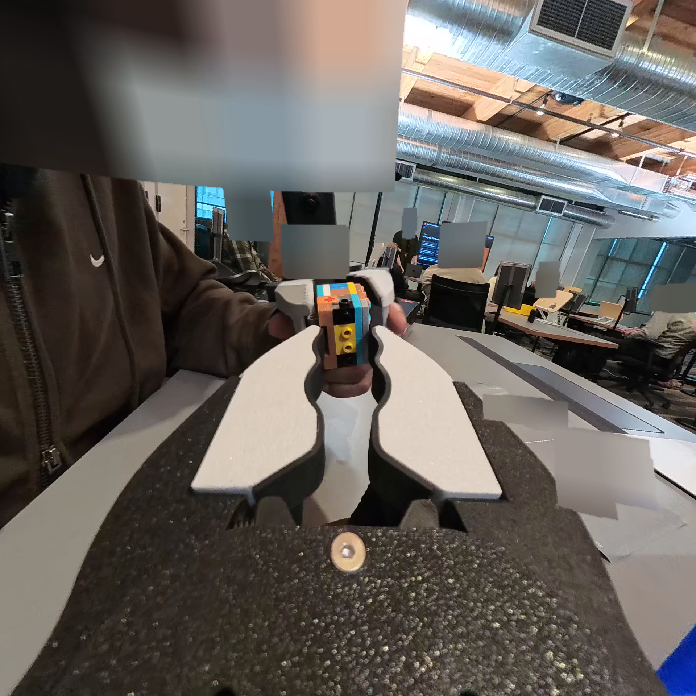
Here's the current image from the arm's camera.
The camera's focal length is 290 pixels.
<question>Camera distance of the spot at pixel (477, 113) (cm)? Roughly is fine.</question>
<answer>414 cm.</answer>
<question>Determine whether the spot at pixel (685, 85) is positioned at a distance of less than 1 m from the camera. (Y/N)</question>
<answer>N.</answer>
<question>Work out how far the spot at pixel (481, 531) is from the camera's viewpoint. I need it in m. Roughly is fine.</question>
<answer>0.06 m.</answer>
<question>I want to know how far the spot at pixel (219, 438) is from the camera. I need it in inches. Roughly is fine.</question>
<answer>3 in.</answer>
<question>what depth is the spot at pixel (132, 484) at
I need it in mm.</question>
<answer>63 mm.</answer>
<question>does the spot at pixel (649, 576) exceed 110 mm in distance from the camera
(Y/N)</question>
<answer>Y.</answer>
